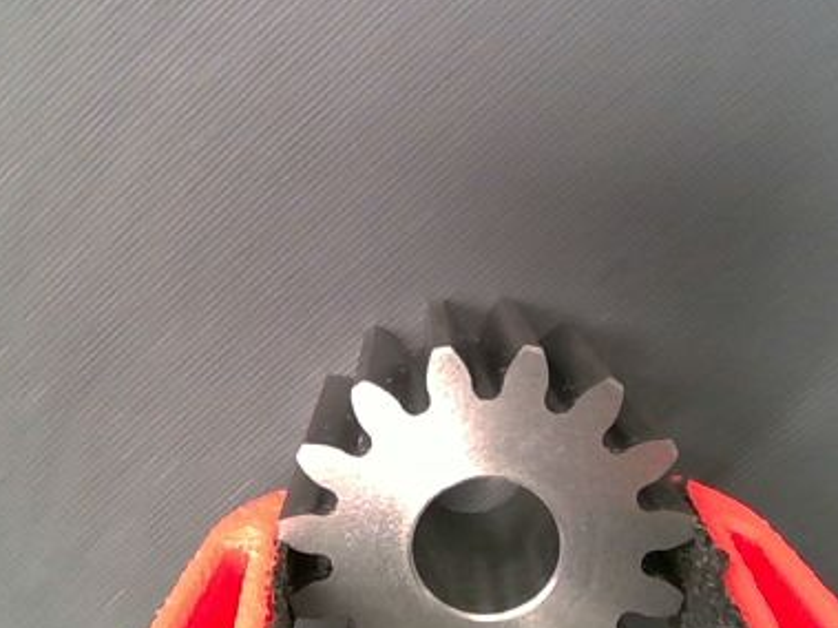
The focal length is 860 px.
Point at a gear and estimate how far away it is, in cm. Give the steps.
Pixel: (483, 540)
Endpoints: (315, 418), (627, 611)
Size in the image = sqrt((627 - 315)^2 + (611 - 418)^2) = 367 px
Actual size ≈ 3.7 cm
Depth = focal length * actual size / size in the image = 860 * 3.7 / 367 = 8.7 cm
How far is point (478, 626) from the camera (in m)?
0.084
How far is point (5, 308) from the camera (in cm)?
10.8
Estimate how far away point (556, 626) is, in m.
0.084
